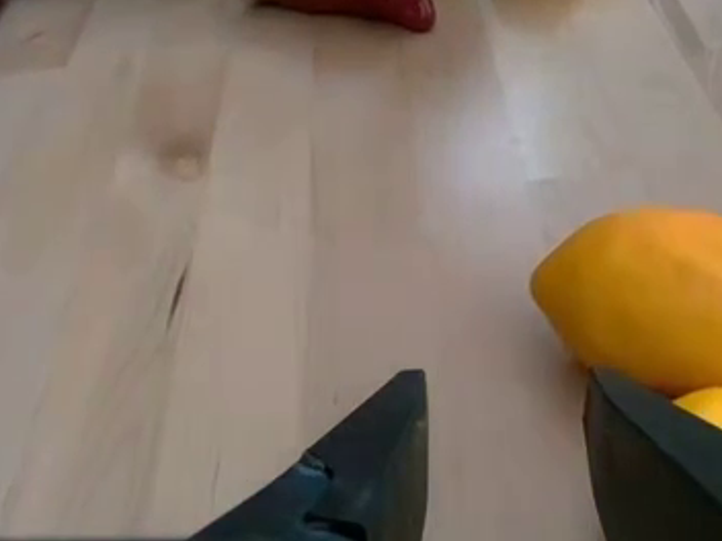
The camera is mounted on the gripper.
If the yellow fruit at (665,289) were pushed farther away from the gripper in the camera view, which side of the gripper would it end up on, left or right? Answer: right
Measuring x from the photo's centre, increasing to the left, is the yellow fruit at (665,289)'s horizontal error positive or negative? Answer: negative
